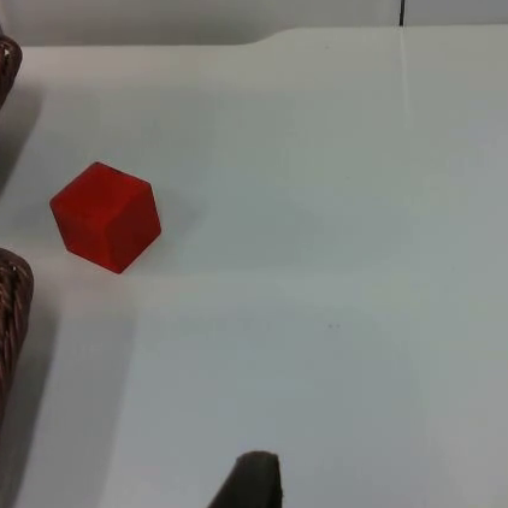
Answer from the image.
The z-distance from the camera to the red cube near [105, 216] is 49.4 cm.
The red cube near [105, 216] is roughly 7.7 cm across.
